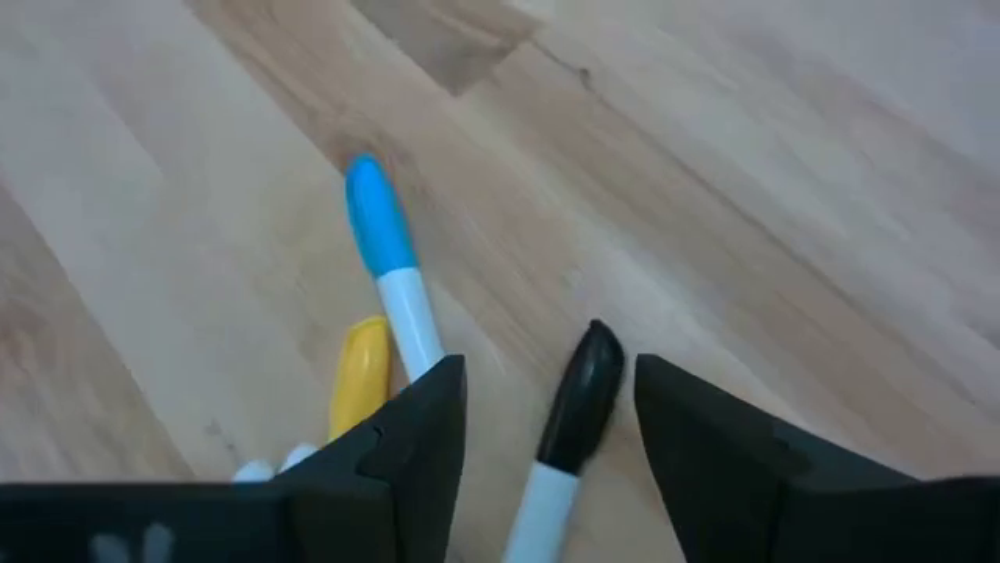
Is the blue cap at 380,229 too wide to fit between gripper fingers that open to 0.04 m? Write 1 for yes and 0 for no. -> 0
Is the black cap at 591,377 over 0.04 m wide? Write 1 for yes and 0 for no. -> 0
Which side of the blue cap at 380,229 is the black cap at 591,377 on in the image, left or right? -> right
